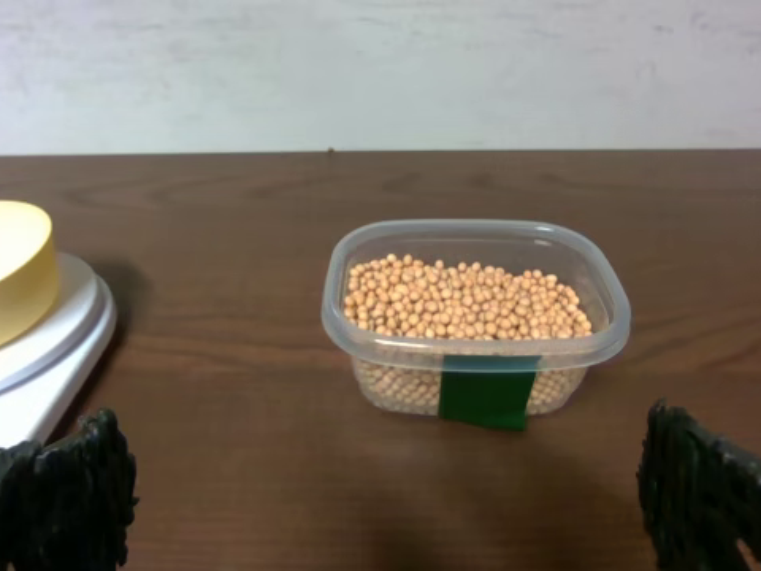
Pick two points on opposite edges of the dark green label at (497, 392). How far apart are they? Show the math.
True span ~ 4.7 cm
Opposite edges: (441, 391), (530, 393)
Span in the image = sqrt((530 - 441)**2 + (393 - 391)**2) = 89 px
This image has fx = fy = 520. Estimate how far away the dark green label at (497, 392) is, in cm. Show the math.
Depth = focal length * true span / span in the image = 520 * 4.7 / 89 = 27.5 cm
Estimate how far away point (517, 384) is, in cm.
26.6
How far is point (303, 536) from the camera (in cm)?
24.6
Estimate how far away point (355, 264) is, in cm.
31.6
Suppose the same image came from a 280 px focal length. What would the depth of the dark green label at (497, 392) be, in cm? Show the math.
Depth = focal length * true span / span in the image = 280 * 4.7 / 89 = 14.8 cm
